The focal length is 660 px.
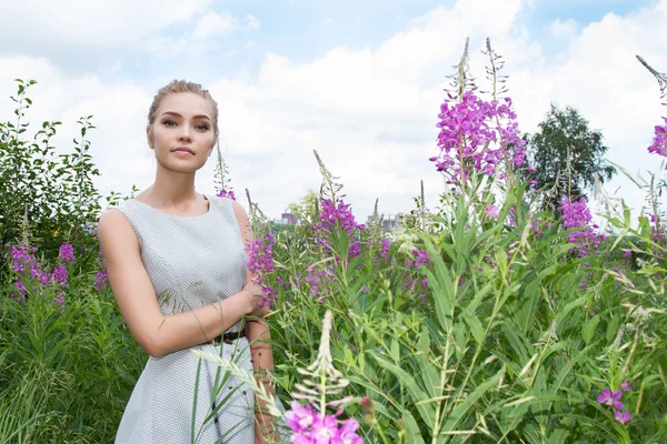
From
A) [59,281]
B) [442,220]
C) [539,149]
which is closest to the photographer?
[442,220]

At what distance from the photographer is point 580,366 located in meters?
2.15

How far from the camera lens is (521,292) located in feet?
6.81

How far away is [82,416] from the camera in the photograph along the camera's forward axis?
440 cm

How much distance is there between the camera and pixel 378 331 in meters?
2.06

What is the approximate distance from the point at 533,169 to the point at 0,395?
4.09m

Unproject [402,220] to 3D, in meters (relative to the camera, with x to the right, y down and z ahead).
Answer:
(0.91, -0.02, 8.69)

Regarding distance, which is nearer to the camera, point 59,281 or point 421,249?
point 421,249

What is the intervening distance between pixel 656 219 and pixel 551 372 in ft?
2.00

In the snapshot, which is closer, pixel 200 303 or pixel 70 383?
pixel 200 303

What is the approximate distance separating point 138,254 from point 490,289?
5.51ft

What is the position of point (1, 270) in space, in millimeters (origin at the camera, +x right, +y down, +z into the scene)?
(-4336, 632, 8680)

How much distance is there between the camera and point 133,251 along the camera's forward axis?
113 inches

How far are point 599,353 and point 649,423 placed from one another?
314mm

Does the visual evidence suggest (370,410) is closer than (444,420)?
Yes

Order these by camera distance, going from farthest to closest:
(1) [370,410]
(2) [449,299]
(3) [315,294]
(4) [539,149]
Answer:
(4) [539,149] → (3) [315,294] → (2) [449,299] → (1) [370,410]

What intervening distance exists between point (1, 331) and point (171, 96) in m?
3.43

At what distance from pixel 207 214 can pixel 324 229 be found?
0.59 meters

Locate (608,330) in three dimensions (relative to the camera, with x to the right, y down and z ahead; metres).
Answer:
(0.93, 0.37, 2.25)

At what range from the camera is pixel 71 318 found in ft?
17.7

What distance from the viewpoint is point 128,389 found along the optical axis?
14.6 ft

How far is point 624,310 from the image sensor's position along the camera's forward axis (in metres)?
2.61

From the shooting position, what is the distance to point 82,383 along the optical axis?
488 cm
